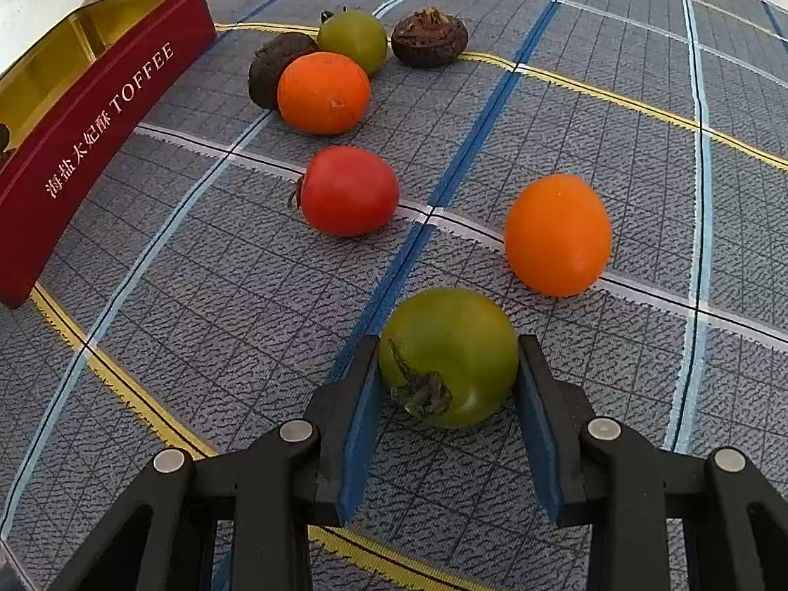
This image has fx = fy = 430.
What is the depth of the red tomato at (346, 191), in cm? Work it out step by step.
Actual size ≈ 3.3 cm
Endpoints: (299, 191), (398, 191)
Apparent size = 398 - 299 = 99 px
Depth = focal length * actual size / apparent size = 430 * 3.3 / 99 = 14.3 cm
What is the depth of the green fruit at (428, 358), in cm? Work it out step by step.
Actual size ≈ 3.4 cm
Endpoints: (378, 358), (518, 358)
Apparent size = 518 - 378 = 140 px
Depth = focal length * actual size / apparent size = 430 * 3.4 / 140 = 10.4 cm
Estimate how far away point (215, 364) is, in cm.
12.4
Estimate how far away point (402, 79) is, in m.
0.211
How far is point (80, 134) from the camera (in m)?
0.160
